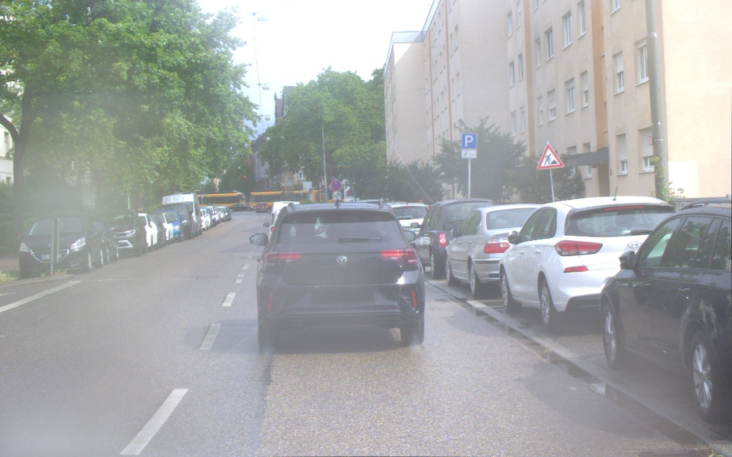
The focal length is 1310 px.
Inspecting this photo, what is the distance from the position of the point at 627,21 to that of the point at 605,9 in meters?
4.28

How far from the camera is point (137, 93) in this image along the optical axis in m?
43.4

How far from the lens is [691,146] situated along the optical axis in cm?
3776

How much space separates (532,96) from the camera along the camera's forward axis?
69116 millimetres

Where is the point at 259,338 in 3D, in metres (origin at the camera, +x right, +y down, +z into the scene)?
(-1.02, 1.12, 12.84)

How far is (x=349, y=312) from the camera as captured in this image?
12.8 meters

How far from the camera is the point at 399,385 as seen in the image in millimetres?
11015

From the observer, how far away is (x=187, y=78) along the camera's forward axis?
43.1 metres

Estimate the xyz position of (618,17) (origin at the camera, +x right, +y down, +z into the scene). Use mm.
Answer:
(8942, -7217, 45885)

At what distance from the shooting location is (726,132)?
3775cm

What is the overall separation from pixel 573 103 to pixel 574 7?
4031 millimetres

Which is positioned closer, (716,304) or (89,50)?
(716,304)

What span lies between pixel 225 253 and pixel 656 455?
19.4 feet

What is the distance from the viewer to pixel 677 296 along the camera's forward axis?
27.0 ft

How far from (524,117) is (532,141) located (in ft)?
42.7

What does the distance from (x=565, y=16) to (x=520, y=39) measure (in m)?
16.1

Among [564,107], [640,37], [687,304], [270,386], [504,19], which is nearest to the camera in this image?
[687,304]

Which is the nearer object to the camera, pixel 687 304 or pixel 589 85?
pixel 687 304

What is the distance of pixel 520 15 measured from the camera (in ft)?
242

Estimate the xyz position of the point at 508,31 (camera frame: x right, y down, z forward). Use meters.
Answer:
(8.30, -10.99, 75.05)

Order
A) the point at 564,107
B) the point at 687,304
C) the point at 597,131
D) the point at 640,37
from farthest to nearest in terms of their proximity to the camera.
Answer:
the point at 564,107
the point at 597,131
the point at 640,37
the point at 687,304

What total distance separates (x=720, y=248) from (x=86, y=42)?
37526 mm

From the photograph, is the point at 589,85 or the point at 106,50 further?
the point at 589,85
